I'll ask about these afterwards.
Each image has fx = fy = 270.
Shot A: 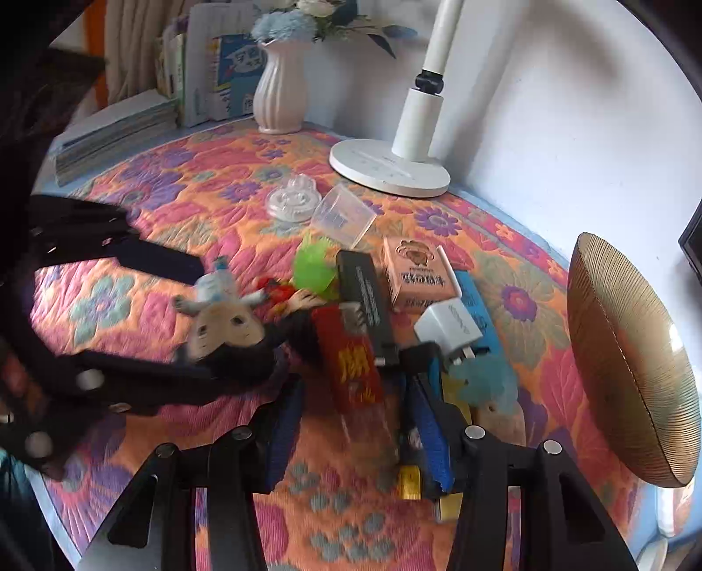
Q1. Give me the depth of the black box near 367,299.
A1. Around 15.6 cm.

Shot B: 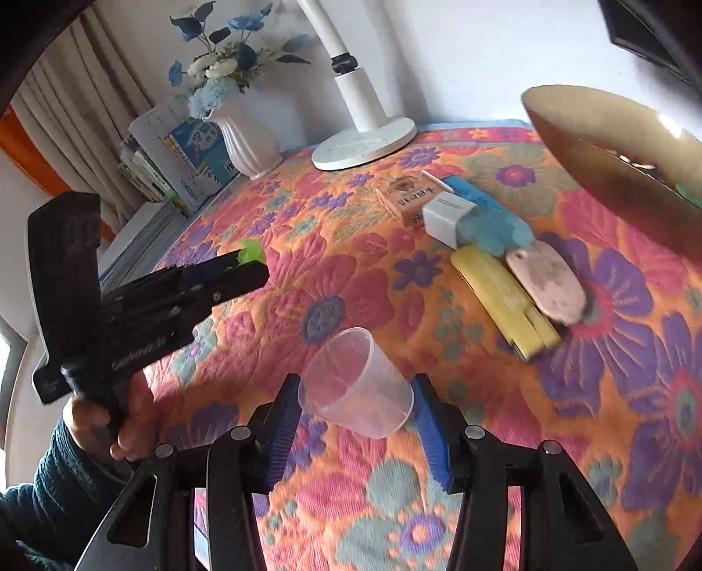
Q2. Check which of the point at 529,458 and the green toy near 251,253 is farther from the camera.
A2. The green toy near 251,253.

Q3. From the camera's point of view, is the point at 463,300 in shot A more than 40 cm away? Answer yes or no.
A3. No.

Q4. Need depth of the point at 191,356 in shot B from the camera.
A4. Around 20.7 cm.

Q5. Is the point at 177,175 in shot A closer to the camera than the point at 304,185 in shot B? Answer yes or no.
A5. Yes.

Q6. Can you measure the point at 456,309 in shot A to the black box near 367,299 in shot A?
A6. Around 5.2 cm.

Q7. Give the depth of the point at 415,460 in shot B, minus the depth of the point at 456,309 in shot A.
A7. -4.2 cm.

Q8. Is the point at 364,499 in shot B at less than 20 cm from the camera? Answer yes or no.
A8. Yes.

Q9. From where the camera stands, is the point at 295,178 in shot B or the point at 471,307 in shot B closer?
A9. The point at 471,307 in shot B.

